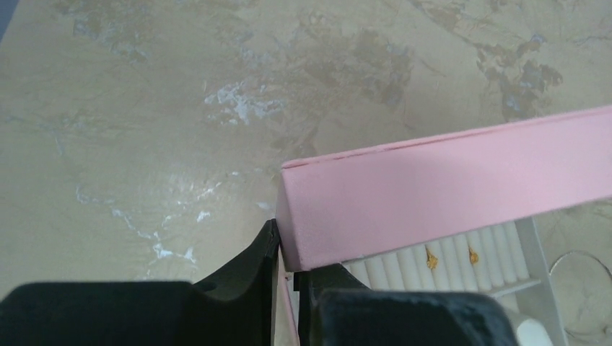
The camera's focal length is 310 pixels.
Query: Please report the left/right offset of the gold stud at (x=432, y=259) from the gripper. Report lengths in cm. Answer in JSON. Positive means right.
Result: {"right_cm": 11.7}
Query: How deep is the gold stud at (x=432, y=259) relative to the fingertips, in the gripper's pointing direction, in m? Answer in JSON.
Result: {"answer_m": 0.050}
